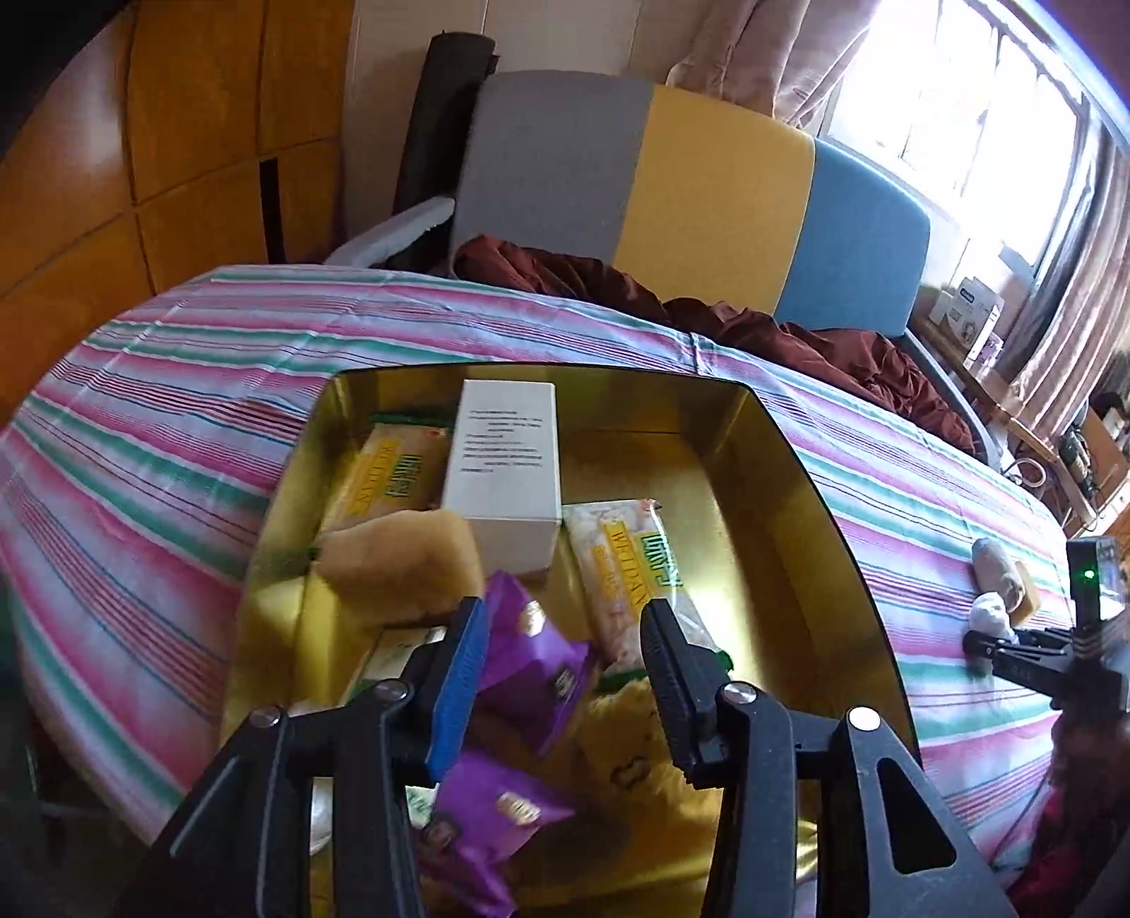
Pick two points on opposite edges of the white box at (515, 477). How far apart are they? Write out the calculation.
Physical size ≈ 5.1 cm
Edges: (445, 477), (560, 477)
Size in pixels = 560 - 445 = 115 px
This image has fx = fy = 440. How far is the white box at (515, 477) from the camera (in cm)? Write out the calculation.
Distance = focal length * physical size / size in pixels = 440 * 5.1 / 115 = 19.5 cm
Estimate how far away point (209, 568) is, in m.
0.188
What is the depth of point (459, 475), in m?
0.189
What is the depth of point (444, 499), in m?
0.180
